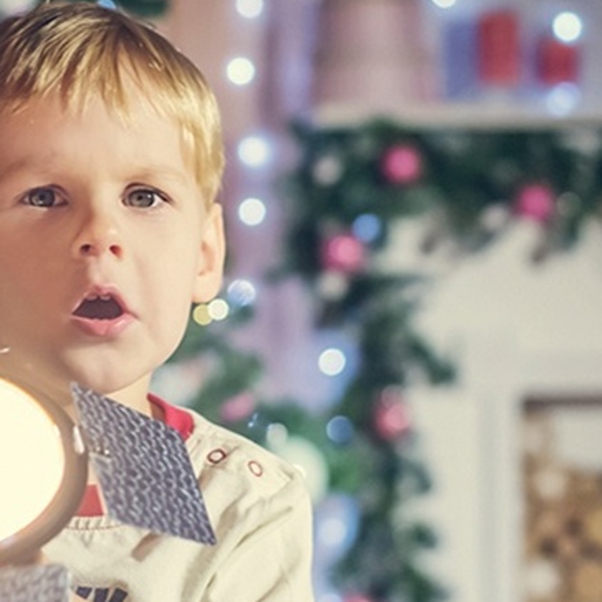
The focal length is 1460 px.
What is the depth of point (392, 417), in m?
2.943
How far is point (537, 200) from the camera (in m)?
2.973
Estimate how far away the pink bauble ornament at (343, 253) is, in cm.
293.9
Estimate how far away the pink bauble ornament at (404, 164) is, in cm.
292.0
